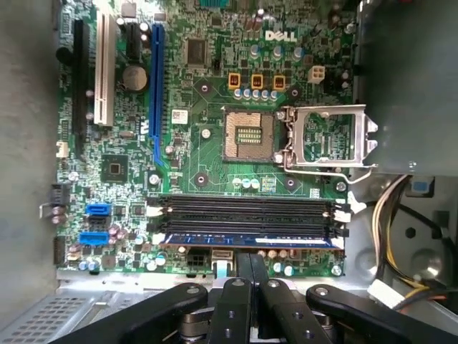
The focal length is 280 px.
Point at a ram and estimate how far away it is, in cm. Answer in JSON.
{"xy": [247, 240], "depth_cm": 22.0}
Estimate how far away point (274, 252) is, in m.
0.227
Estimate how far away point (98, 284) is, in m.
0.246
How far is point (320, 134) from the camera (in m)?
0.237
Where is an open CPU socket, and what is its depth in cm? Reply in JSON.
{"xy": [250, 135], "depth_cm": 23.4}
